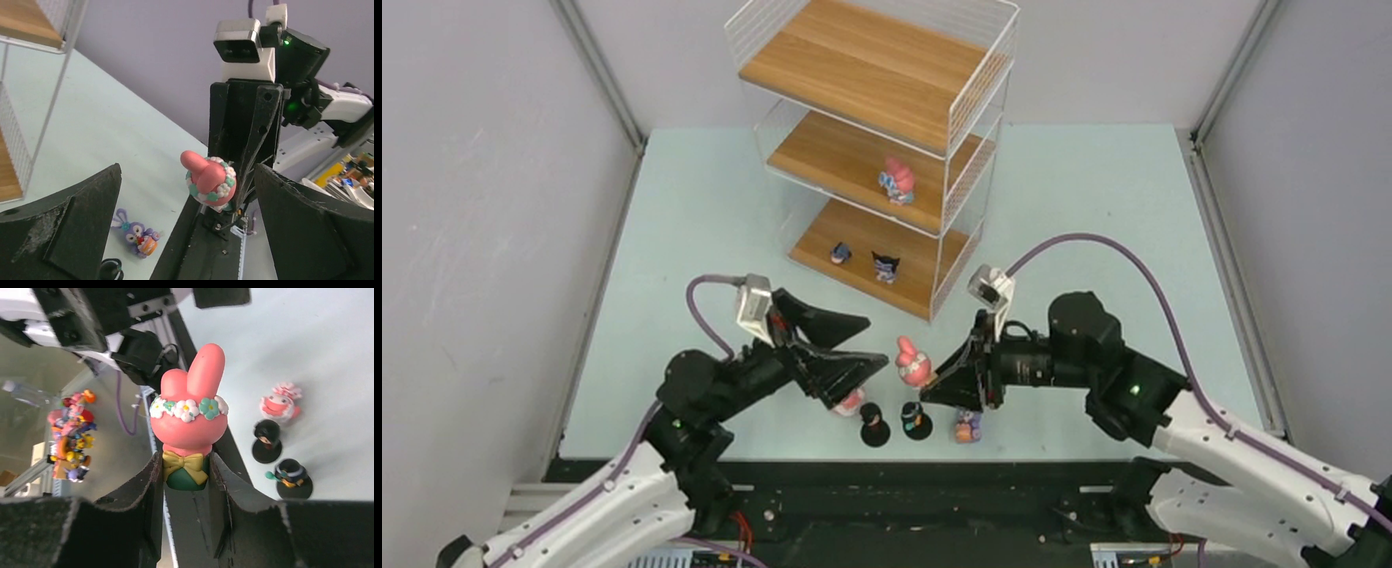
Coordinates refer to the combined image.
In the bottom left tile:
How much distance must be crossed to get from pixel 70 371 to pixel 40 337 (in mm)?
1055

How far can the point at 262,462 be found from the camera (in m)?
0.343

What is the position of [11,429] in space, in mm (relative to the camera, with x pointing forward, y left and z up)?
(1532, 1205, 0)

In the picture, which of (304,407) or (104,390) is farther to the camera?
(104,390)

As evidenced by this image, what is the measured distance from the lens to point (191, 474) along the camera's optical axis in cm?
12.3

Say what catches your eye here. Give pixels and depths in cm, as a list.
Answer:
- pink bunny toy (188, 419): 10.9 cm

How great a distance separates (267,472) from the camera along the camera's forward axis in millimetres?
290

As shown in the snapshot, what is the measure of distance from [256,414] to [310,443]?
96 mm

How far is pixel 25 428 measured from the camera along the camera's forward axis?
1613 millimetres

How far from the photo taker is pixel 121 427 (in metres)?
0.573

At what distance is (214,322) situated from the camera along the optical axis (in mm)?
519

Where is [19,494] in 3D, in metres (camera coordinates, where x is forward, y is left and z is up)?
(0.771, 0.583, -0.223)

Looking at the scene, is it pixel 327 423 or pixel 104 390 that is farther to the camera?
pixel 104 390

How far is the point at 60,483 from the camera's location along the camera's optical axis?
2.103ft

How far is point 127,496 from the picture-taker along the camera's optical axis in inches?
2.98

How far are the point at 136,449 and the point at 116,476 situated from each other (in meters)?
0.079

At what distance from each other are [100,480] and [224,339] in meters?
0.432

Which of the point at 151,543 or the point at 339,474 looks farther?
the point at 339,474
